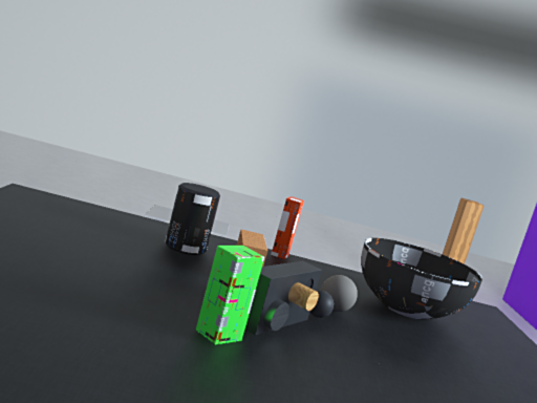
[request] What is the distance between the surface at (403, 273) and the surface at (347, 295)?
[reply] roughly 10 centimeters
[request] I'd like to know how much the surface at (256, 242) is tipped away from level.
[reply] roughly 1 degree
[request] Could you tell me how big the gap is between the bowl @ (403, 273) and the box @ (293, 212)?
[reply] roughly 14 centimeters
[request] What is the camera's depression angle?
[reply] roughly 10 degrees
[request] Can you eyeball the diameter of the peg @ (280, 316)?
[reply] roughly 4 centimeters
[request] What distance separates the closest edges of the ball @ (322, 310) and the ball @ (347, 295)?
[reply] roughly 1 centimeter
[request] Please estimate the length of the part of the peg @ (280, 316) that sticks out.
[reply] roughly 1 centimeter
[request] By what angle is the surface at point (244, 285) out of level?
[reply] roughly 90 degrees
